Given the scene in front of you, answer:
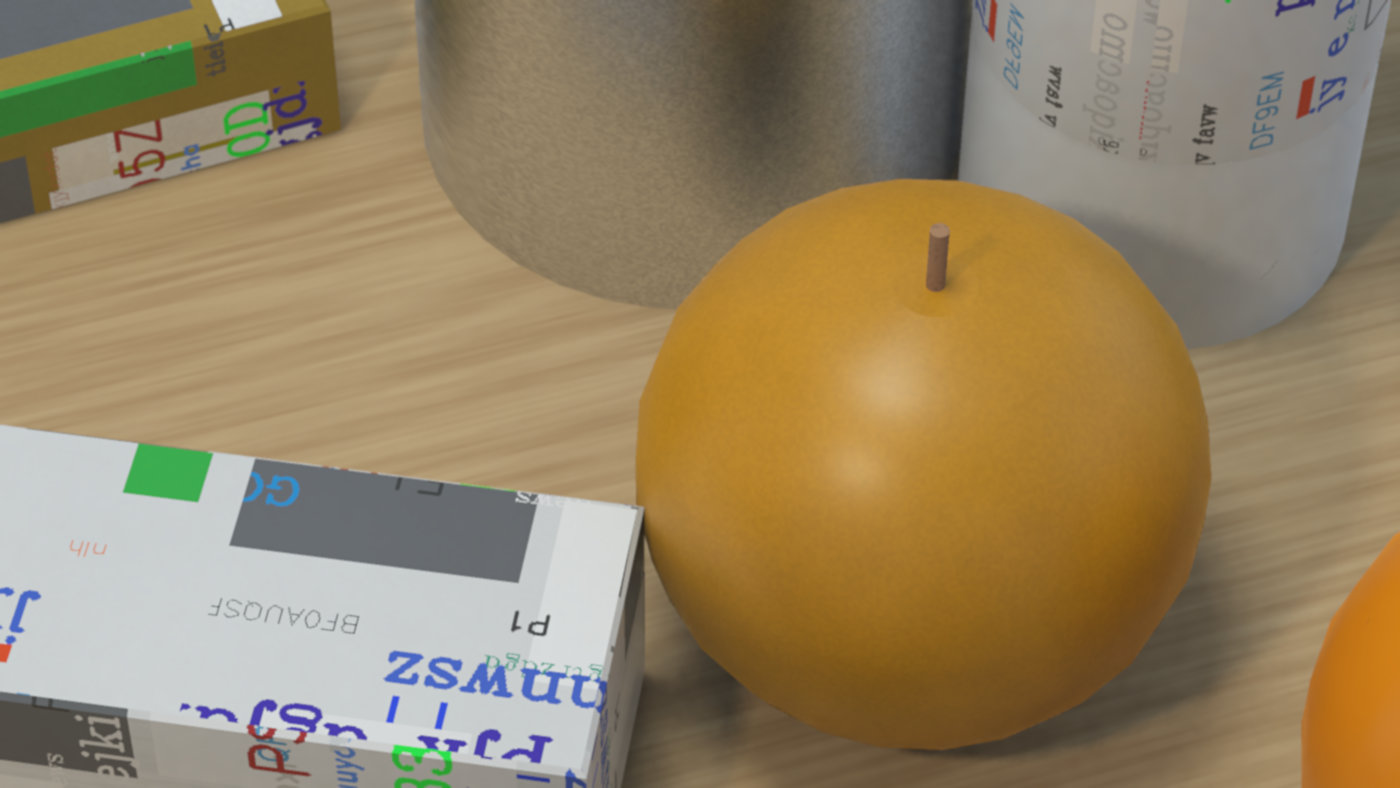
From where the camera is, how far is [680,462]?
1.675 ft

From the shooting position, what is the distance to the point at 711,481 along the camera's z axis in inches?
19.91

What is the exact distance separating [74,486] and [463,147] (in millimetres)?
98

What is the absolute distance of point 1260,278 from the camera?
584mm

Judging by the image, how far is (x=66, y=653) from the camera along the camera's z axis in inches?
19.96

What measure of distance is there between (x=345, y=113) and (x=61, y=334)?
61mm

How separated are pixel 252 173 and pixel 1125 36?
0.146m

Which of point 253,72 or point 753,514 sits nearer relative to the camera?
point 753,514

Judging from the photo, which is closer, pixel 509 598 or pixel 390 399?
pixel 509 598

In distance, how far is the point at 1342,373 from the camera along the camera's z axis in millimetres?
589

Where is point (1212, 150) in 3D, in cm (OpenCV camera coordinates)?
(7.3, -3.4, 56.0)

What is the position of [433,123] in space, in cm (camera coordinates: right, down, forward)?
(-4.1, -4.1, 60.4)

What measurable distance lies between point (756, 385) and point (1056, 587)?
4.6 centimetres

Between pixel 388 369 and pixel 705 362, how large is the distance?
9.1 centimetres

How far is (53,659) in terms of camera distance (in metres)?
0.506

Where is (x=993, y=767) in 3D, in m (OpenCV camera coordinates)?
(0.040, 0.051, 0.542)

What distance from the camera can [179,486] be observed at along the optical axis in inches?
20.67

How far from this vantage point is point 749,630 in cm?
51.0

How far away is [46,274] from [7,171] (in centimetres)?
1.7

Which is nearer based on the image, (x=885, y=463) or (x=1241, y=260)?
(x=885, y=463)

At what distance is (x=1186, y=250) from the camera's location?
57.6 centimetres
